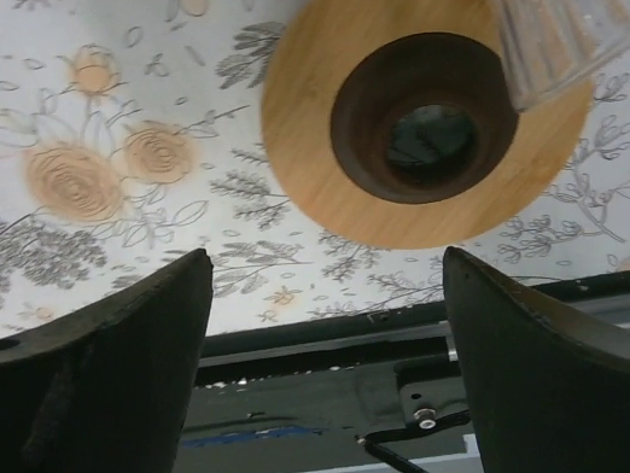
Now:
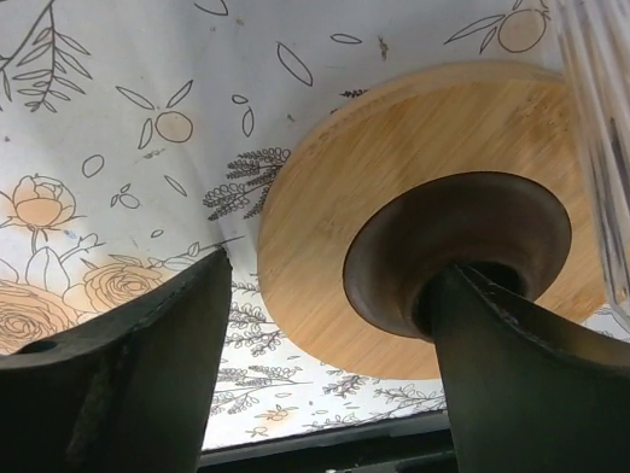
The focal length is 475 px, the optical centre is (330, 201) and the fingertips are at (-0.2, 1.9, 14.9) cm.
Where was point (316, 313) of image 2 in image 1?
[311, 174]
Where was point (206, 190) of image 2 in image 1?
[218, 60]
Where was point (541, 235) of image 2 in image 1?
[484, 83]
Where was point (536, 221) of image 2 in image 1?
[479, 71]
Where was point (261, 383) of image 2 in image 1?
[268, 260]
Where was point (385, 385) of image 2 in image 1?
[377, 270]
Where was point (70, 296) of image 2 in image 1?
[114, 160]
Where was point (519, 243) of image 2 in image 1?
[467, 89]
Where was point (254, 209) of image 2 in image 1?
[256, 79]
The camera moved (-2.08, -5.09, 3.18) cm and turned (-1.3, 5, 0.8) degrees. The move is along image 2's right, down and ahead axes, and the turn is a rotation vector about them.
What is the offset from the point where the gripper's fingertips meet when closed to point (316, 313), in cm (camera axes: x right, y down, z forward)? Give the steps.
Match in image 1: (311, 174)
Lens distortion: small
Corrected for the turn = (311, 174) rotated by (1.3, -5, -0.8) degrees = (269, 163)
Shift in y = 163 − 313 = -150 px
Pixels from centre = 163 − 201 = -38 px
Depth = (focal length × move down − pixels from centre × move ahead) ÷ shift = (475 × (-5.09) − (-38) × 3.18) ÷ (-150) = (-2417.75 − (-120.84)) ÷ (-150) = -2296.91 ÷ (-150) = 15.3 cm
Right of the camera = (x − centre x) × depth ÷ focal length = (316 − 330) × 15.3 ÷ 475 = -0.5 cm
Down from the camera = (y − centre y) × depth ÷ focal length = (313 − 201) × 15.3 ÷ 475 = 3.6 cm
Offset = (right, down, depth) − fingertips = (-0.5, 3.6, 15.3) − (-0.2, 1.9, 14.9) = (-0.3, 1.7, 0.4) cm
Is that point where the fingertips would close? maybe
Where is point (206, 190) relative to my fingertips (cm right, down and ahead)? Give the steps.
Match in image 1: (218, 60)
Lens distortion: small
Corrected for the turn = (218, 60) rotated by (1.3, -5, -0.8) degrees = (170, 46)
Shift in y = 46 − 190 = -144 px
Pixels from centre = 46 − 201 = -155 px
Depth = (focal length × move down − pixels from centre × move ahead) ÷ shift = (475 × (-5.09) − (-155) × 3.18) ÷ (-144) = (-2417.75 − (-492.9)) ÷ (-144) = -1924.85 ÷ (-144) = 13.4 cm
Right of the camera = (x − centre x) × depth ÷ focal length = (206 − 330) × 13.4 ÷ 475 = -3.5 cm
Down from the camera = (y − centre y) × depth ÷ focal length = (190 − 201) × 13.4 ÷ 475 = -0.3 cm
Offset = (right, down, depth) − fingertips = (-3.5, -0.3, 13.4) − (-0.2, 1.9, 14.9) = (-3.3, -2.2, -1.5) cm
Is that point where the fingertips would close? no
